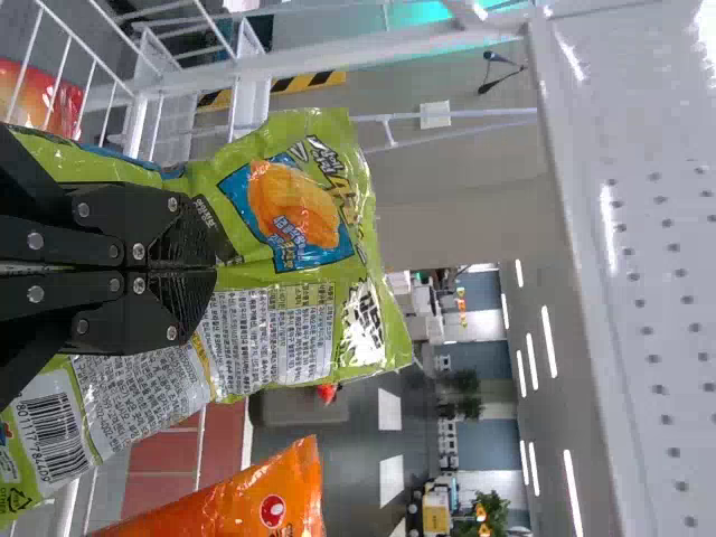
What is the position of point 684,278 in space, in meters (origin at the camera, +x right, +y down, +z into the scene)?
(0.185, 0.007, 0.252)

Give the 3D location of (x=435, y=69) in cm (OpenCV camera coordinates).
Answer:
(29.7, -80.4, 179.6)

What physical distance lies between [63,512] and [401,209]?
1.549m

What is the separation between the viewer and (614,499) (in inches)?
8.91

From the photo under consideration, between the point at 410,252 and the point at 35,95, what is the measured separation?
6.178 feet

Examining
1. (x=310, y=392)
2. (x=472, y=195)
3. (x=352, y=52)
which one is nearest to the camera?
(x=352, y=52)

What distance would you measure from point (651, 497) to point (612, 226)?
0.150 metres

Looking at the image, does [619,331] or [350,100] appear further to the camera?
[350,100]

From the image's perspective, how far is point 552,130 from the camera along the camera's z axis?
11.74 inches

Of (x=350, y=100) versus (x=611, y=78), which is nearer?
(x=611, y=78)

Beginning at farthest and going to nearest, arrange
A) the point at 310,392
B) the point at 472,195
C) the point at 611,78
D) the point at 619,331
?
1. the point at 472,195
2. the point at 310,392
3. the point at 611,78
4. the point at 619,331

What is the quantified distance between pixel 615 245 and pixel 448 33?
207mm

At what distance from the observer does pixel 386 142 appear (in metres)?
1.717

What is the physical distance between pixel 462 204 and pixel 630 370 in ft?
5.005

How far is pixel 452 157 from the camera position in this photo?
5.452 feet

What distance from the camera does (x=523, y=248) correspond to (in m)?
2.152

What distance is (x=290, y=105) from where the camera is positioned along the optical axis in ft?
6.473

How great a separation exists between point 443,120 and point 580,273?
5.027ft

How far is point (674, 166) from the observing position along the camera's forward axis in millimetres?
273

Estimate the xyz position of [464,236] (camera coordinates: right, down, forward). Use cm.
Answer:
(46.0, -13.3, 199.9)

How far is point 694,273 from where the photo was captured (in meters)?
0.251

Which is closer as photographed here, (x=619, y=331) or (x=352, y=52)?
(x=619, y=331)

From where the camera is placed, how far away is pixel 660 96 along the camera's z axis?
28.9 cm
